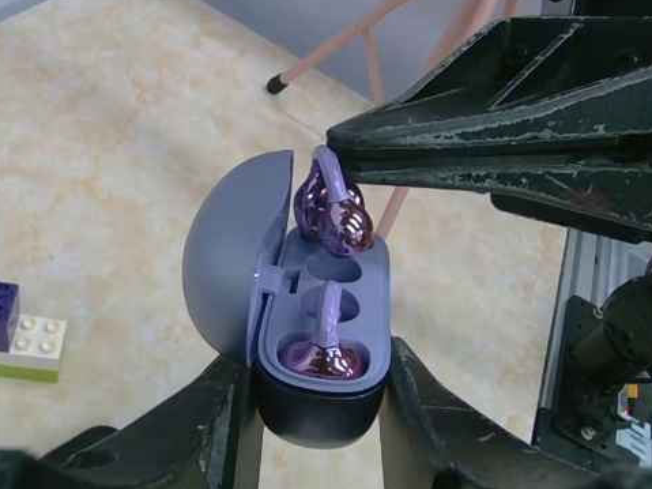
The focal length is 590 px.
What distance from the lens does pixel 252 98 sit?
0.733m

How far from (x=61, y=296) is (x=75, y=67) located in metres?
0.303

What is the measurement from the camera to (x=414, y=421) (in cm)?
9.3

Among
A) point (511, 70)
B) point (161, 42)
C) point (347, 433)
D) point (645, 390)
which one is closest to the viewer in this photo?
point (347, 433)

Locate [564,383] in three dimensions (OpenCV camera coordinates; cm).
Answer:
(24.8, 14.5, 60.8)

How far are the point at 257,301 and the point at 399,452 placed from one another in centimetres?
4.1

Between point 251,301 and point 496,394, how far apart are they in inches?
20.23

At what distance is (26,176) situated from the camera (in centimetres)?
53.7

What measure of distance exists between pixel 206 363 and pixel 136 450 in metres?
0.423

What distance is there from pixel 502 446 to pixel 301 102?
0.718 m

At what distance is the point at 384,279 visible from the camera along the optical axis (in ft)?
0.438

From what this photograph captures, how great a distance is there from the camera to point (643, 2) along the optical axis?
0.166m

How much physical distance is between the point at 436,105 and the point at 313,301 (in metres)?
0.059

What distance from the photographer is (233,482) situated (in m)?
0.100

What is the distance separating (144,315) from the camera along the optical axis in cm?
49.3

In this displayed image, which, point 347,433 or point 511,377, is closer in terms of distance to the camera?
point 347,433

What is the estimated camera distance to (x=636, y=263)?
0.811 meters

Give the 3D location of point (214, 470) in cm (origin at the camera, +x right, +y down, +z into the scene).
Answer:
(-1.6, 3.3, 8.4)

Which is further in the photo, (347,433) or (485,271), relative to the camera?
(485,271)

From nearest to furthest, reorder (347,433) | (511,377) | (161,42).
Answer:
1. (347,433)
2. (511,377)
3. (161,42)

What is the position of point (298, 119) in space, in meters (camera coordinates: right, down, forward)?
(-0.034, -0.155, 0.741)

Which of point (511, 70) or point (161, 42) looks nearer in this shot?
point (511, 70)

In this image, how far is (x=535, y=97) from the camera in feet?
0.498
